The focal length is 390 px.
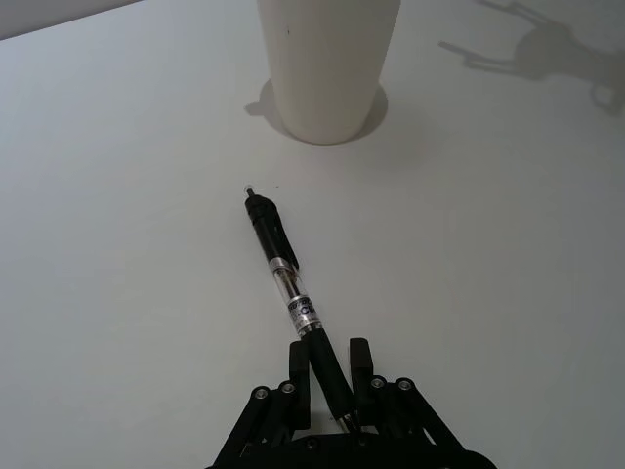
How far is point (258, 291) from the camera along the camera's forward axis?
195mm

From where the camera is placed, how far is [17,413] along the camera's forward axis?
0.511 ft

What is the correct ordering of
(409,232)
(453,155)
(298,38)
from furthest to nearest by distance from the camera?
(453,155), (409,232), (298,38)

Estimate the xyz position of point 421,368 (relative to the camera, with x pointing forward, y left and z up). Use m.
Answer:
(0.183, -0.051, -0.067)

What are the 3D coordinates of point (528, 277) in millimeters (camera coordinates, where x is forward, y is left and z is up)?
(216, -121, -27)

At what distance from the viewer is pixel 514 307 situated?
205 millimetres

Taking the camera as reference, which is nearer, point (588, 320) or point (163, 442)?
point (163, 442)

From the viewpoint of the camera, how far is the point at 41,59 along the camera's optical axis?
0.897 feet

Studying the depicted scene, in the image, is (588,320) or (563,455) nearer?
(563,455)

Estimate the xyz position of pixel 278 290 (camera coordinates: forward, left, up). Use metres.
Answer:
(0.197, 0.018, -0.032)

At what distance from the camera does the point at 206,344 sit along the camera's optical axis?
179mm

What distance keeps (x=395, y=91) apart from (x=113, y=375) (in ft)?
0.826

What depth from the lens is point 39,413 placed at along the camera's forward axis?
156 millimetres

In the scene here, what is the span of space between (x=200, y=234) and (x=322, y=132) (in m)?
0.100

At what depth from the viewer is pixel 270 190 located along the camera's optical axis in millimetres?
227

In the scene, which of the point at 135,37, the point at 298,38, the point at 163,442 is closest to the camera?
the point at 163,442

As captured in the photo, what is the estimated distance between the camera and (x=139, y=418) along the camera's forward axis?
160 millimetres

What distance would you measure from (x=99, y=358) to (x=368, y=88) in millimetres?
200

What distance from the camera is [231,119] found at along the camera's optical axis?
257 mm

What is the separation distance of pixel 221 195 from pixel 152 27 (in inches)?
7.03

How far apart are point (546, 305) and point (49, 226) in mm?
269

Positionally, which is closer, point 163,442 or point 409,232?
point 163,442

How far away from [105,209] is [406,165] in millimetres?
181
